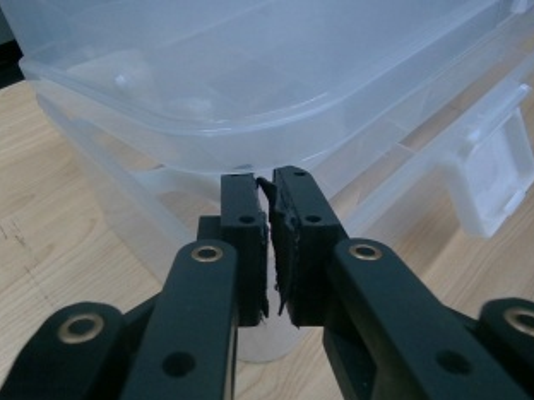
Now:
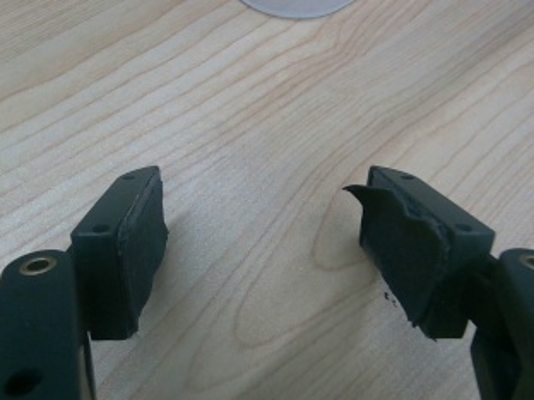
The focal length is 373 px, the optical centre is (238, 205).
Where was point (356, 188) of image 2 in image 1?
on the gripper
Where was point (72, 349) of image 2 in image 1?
on the gripper
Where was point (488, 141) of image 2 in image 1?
out of view
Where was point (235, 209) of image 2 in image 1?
out of view
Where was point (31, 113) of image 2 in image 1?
out of view
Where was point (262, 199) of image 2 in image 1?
out of view
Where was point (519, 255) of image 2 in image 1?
on the gripper
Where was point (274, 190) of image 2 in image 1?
out of view
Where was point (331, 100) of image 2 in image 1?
out of view
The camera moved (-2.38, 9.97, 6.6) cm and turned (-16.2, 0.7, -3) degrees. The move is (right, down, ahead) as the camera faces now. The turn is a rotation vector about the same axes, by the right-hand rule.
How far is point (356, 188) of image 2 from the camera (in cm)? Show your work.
Same point in image 1: it moves with the camera, so can't triangulate
Depth ≈ 11.0 cm
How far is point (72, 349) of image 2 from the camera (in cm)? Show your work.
Same point in image 1: it moves with the camera, so can't triangulate
Depth ≈ 5.2 cm
